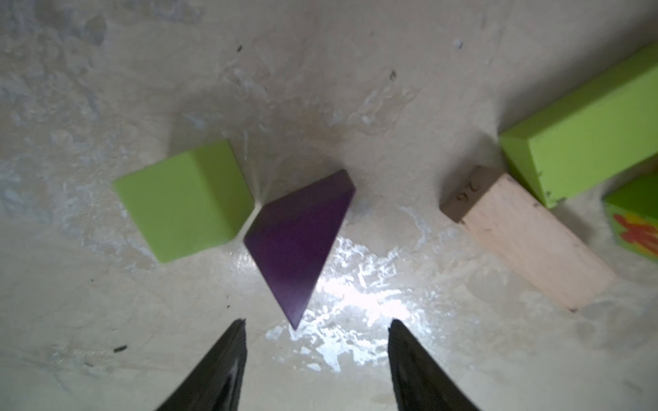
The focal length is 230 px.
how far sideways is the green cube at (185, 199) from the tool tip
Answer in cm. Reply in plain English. The lateral offset of the green cube at (185, 199) from the gripper fingertips is 4.1 cm left.
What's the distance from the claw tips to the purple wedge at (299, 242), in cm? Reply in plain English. Measured from the fingertips, the purple wedge at (299, 242) is 4.2 cm away.
